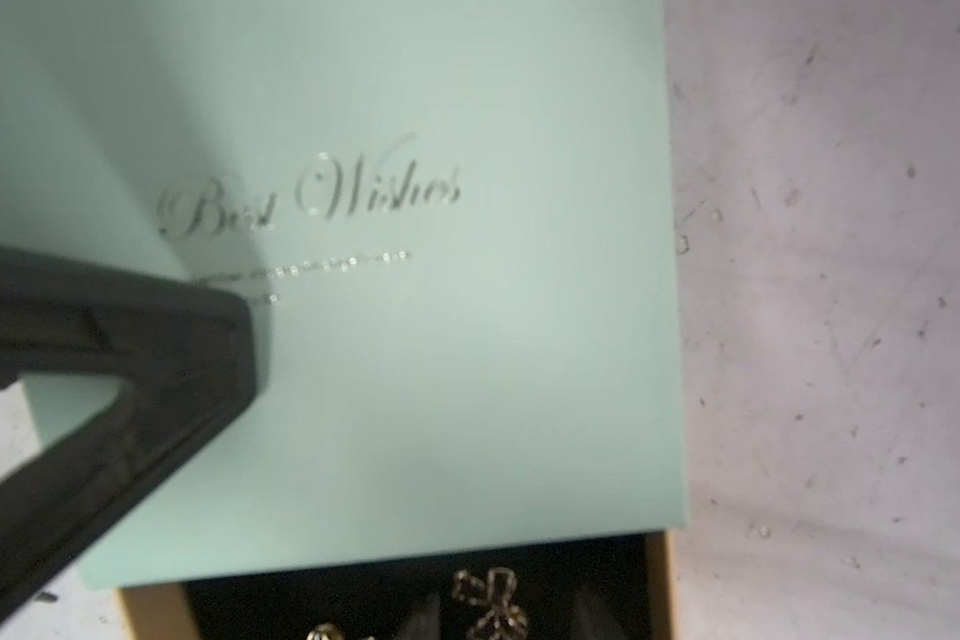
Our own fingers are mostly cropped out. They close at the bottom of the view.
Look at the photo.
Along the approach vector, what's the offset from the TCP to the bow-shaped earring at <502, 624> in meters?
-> 0.009 meters.
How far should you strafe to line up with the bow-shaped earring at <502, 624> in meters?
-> Left 0.002 meters.
